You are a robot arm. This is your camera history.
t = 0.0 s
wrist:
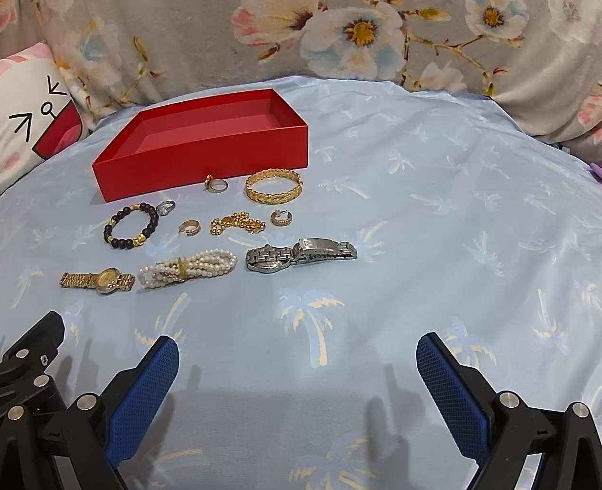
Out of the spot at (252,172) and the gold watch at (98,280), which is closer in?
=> gold watch at (98,280)
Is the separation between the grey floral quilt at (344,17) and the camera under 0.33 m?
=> No.
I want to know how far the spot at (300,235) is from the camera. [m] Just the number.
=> 0.232
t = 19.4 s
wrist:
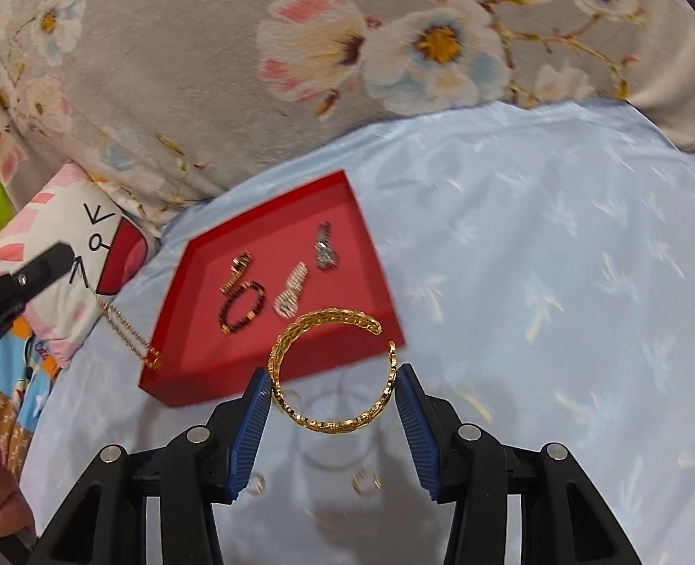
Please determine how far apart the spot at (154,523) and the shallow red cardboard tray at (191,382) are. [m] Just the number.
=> 0.145
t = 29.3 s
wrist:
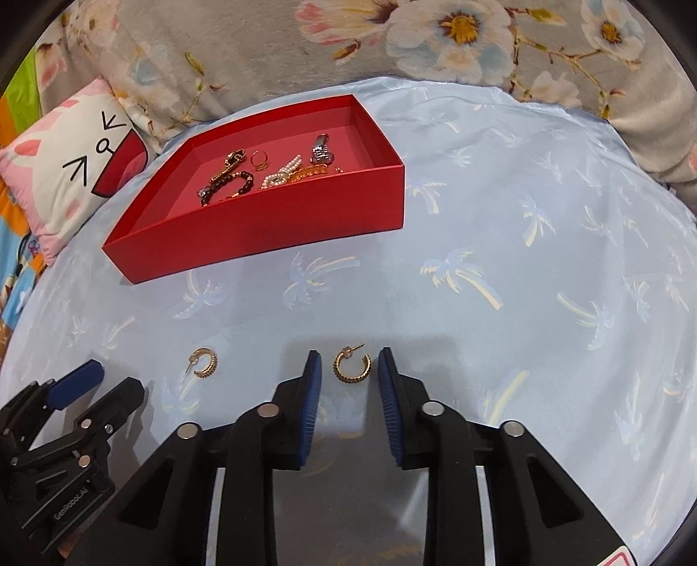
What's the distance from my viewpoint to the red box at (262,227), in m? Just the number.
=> 0.166
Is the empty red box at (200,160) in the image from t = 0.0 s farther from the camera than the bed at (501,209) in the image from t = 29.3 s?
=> Yes.
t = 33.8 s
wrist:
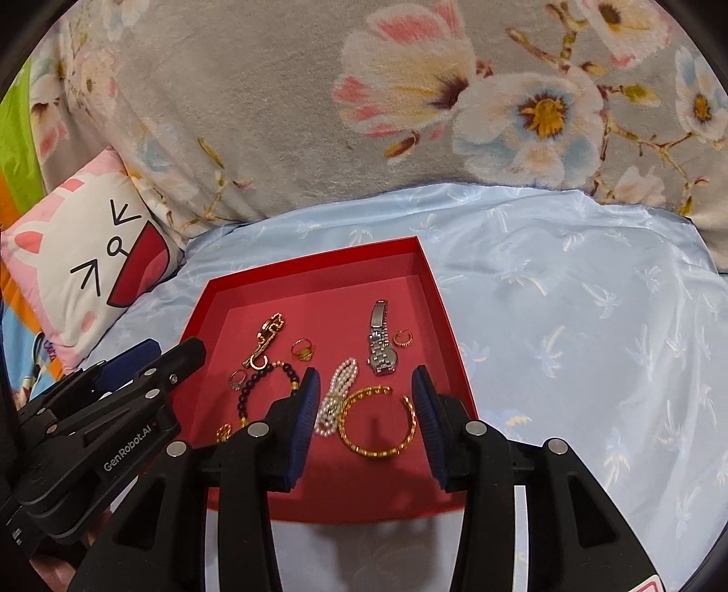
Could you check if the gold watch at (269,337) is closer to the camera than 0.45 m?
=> Yes.
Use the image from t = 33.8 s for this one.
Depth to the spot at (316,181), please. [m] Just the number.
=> 0.392
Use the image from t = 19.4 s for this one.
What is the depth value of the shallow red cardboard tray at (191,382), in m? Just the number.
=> 0.226
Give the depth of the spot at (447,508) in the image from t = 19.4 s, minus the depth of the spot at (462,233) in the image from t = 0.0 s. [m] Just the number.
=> -0.095
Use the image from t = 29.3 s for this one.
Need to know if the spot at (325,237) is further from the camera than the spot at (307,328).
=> Yes.
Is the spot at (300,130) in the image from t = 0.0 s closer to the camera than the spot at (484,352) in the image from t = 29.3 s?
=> No.
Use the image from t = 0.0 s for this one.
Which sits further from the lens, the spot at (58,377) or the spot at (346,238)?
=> spot at (346,238)
